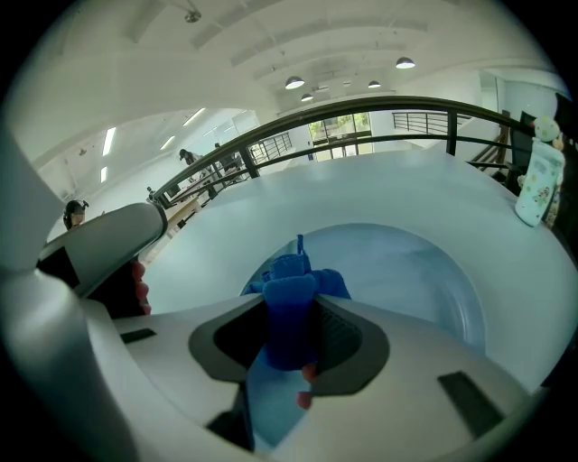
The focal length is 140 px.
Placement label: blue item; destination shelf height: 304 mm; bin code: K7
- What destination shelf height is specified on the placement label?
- 304 mm
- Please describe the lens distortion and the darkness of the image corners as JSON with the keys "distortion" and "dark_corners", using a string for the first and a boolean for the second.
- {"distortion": "fisheye", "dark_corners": true}
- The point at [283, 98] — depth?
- Roughly 484.8 cm.
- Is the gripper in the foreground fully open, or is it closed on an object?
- Closed on an object
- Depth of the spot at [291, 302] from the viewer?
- Roughly 8.6 cm.
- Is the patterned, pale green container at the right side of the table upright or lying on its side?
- Upright
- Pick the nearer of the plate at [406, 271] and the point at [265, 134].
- The plate at [406, 271].
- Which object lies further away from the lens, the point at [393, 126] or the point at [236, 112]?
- The point at [393, 126].
